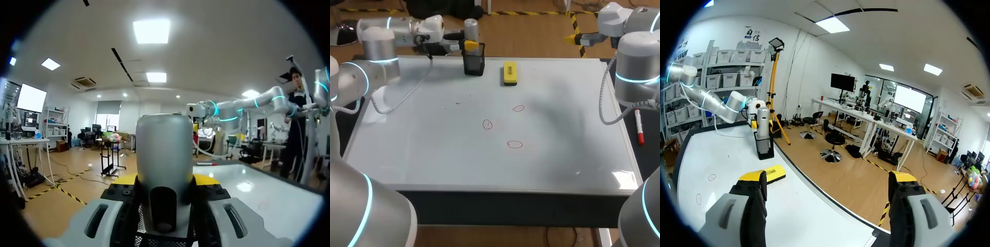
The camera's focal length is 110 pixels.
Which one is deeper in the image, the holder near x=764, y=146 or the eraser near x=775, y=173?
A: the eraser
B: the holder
B
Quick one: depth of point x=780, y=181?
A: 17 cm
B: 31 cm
B
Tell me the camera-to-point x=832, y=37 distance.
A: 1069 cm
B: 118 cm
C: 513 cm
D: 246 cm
D
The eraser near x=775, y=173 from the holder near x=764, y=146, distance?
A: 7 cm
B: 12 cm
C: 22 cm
B
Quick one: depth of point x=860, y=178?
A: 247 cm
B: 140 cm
B
